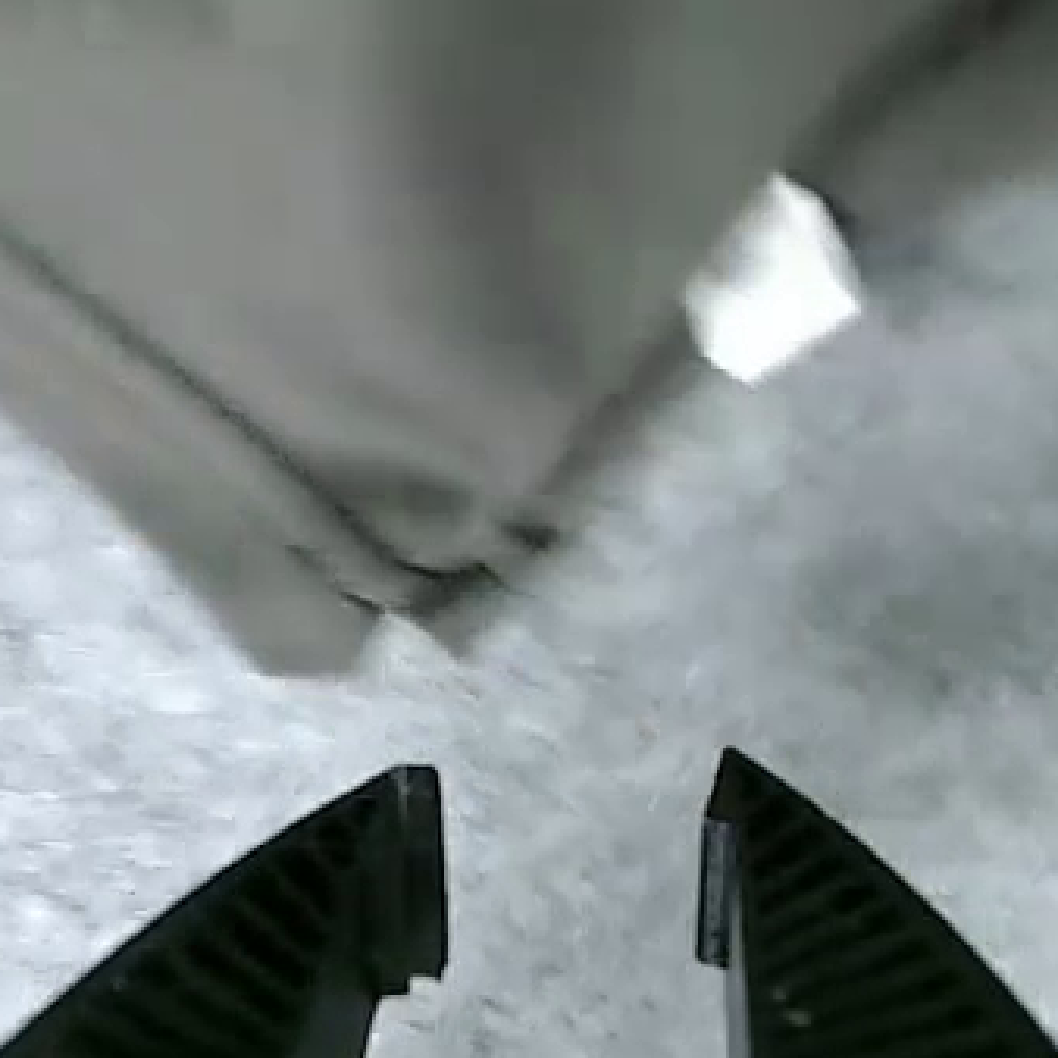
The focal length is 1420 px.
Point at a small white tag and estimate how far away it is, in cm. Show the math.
Pixel: (774, 289)
Endpoints: (722, 366), (832, 222)
Span in the image = √((832 − 722)² + (366 − 222)²) = 181 px
True span ≈ 2.0 cm
Depth = focal length × true span / span in the image = 1420 × 2.0 / 181 = 15.7 cm
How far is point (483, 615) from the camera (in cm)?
19.2
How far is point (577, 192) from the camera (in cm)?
16.4
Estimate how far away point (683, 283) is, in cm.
16.9
